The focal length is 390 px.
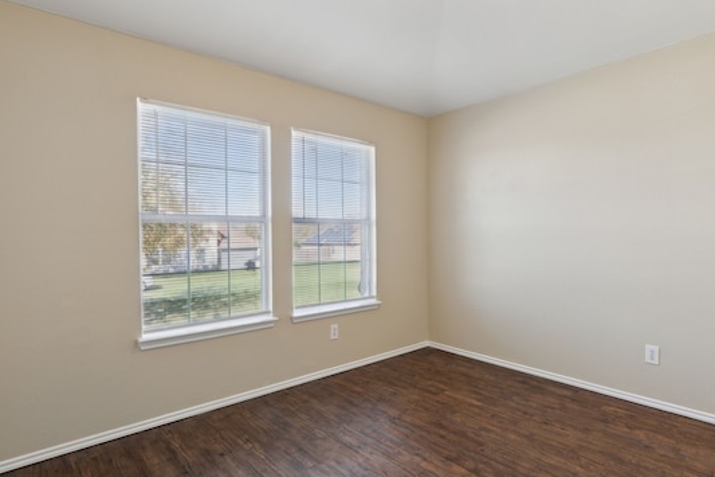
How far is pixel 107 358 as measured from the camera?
2447 mm

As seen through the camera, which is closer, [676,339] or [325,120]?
[676,339]

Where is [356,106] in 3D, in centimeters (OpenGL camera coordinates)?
(-1, 121, -364)

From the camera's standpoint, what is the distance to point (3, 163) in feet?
7.07

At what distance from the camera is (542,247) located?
330cm

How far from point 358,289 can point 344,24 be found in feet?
7.40

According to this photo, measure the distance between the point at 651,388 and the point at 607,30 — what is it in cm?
246

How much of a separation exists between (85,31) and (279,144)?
1.33 metres

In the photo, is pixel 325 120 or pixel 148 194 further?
pixel 325 120

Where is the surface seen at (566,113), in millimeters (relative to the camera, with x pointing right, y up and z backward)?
(1692, 1005, -3121)

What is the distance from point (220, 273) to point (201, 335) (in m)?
0.45

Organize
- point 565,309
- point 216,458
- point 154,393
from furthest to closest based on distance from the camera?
1. point 565,309
2. point 154,393
3. point 216,458

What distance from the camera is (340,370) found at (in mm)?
3518

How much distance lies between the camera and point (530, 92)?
3.35 meters

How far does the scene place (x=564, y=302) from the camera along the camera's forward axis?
3.16m

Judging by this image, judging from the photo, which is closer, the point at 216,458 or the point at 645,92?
the point at 216,458

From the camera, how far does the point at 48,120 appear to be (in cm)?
227

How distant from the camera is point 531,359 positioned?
11.1 feet

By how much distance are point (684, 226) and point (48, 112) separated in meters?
3.94

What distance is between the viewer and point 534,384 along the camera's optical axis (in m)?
3.14

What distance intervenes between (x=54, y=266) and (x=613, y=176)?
371cm

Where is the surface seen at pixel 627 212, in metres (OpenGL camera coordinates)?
(1.97, 0.18, -2.80)

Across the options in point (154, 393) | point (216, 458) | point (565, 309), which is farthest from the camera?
point (565, 309)
